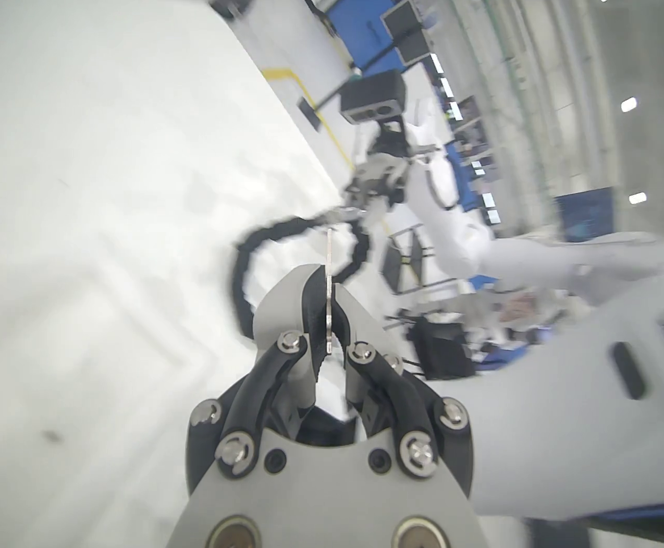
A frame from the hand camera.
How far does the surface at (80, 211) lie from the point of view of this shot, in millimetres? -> 230
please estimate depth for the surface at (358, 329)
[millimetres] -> 100
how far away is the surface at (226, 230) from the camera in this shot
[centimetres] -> 36.9
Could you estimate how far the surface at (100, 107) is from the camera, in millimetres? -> 273
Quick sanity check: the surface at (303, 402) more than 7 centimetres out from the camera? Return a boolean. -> True
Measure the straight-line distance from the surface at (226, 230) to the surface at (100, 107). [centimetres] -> 20.0
